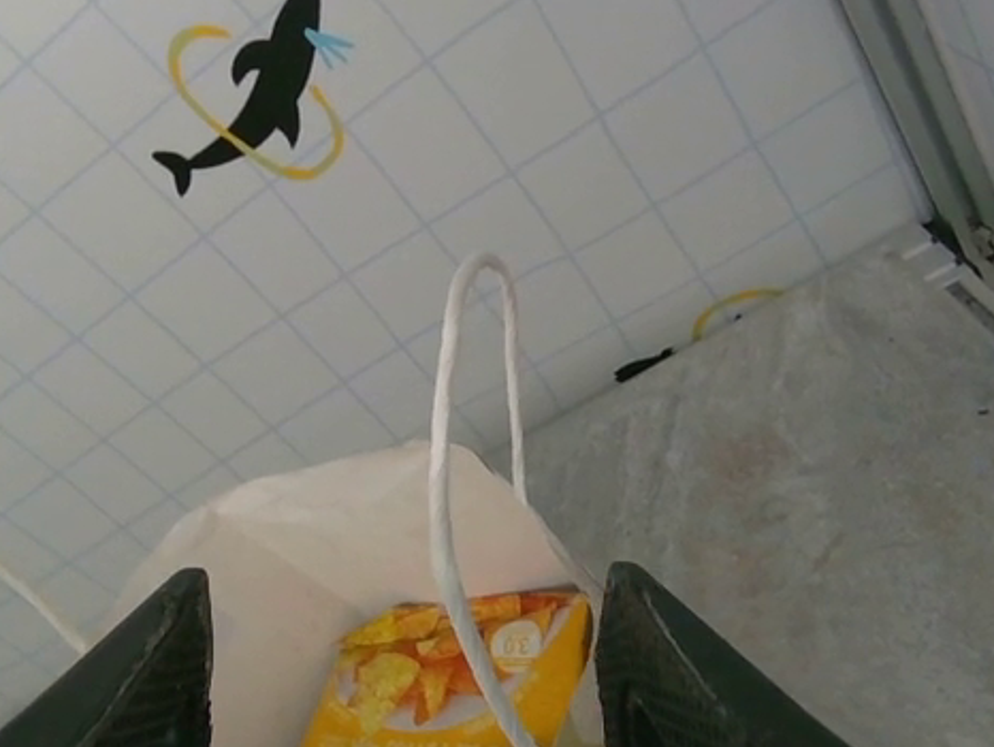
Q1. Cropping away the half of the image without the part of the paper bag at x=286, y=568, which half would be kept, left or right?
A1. left

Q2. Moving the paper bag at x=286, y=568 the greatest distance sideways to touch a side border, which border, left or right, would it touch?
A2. right

